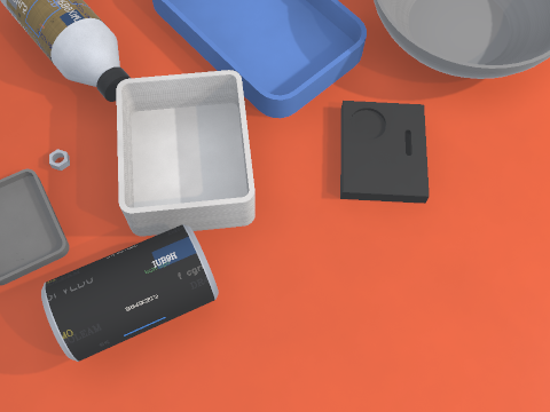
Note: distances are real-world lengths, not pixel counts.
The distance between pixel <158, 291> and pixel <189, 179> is 0.134 meters.
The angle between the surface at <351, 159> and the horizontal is 0 degrees.
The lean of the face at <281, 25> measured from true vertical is 90 degrees.
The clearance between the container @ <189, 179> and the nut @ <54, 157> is 0.053 meters.
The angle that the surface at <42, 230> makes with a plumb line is 90 degrees.
